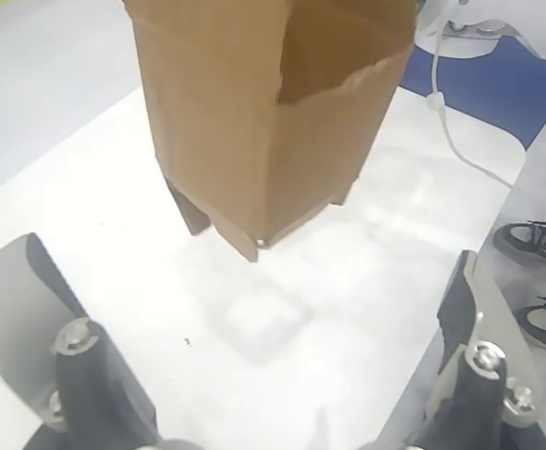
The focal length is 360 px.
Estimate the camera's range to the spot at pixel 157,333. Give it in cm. 39.7
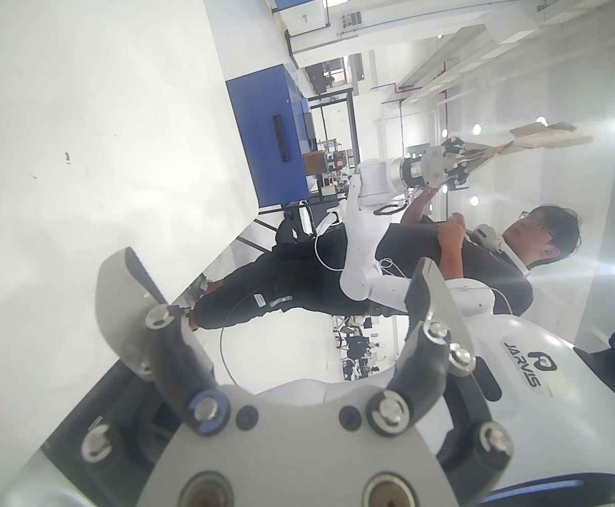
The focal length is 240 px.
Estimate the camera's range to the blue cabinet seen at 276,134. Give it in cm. 73.9
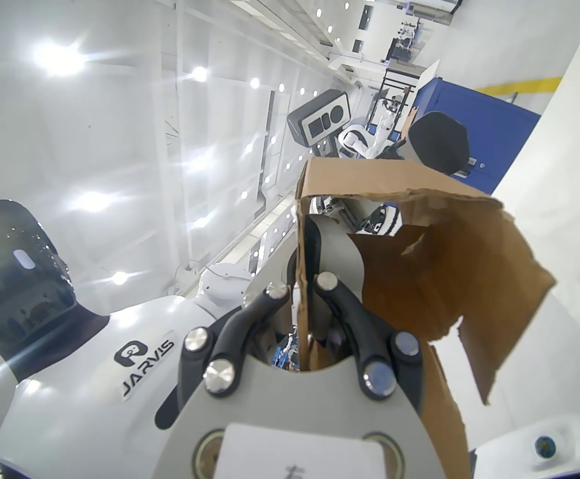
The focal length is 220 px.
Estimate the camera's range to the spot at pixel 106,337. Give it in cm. 25.8
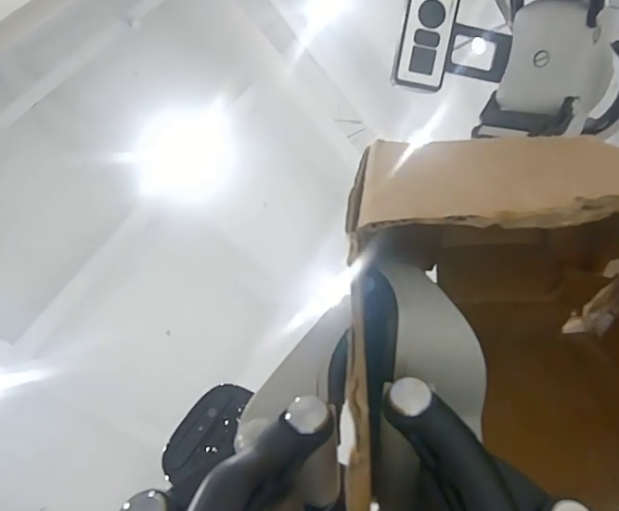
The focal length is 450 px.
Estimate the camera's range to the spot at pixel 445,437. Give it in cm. 7.1
